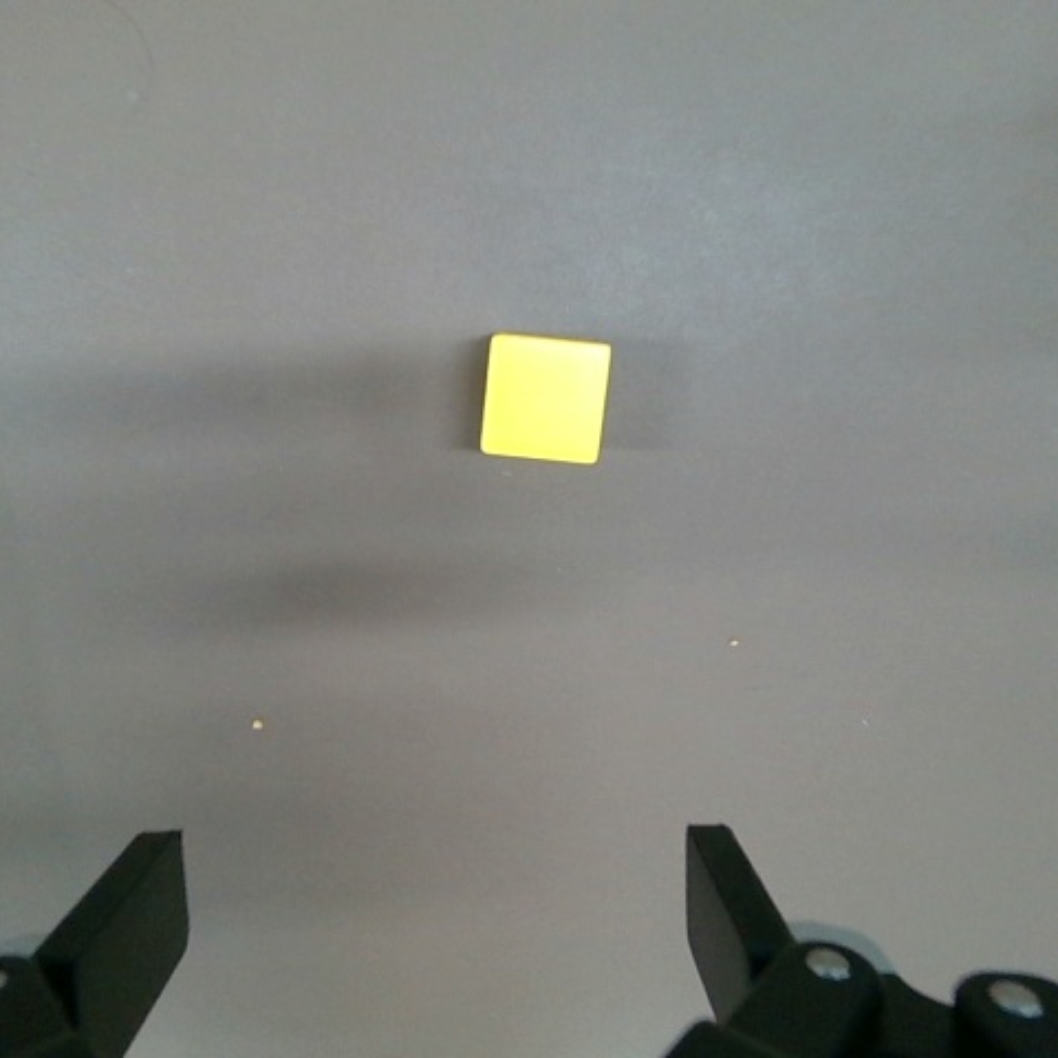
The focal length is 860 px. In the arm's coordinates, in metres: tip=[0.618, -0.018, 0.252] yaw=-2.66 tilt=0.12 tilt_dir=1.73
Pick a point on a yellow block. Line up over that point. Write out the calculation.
Yellow block: at (543, 413)
Where the gripper would land: (485, 534)
Offset right in the image ≈ 0.027 m
Offset up in the image ≈ 0.062 m
Image right, in the arm's axes = (cos(yaw), sin(yaw)) = (cos(-2.66), sin(-2.66)) = (-0.886, -0.463)
Image up, in the arm's axes = (-sin(yaw), cos(yaw)) = (0.463, -0.886)
Move = offset right · image right + offset up · image up = 0.027 · (-0.886, -0.463) + 0.062 · (0.463, -0.886) = (0.005, -0.067) m
Target = tip + move = (0.618, -0.018) + (0.005, -0.067) = (0.623, -0.085) m
Length of the move = √(0.005² + (-0.067)²) = 0.067 m
Lined up already (within 0.02 m)? 0.067 ≥ 0.02, so no
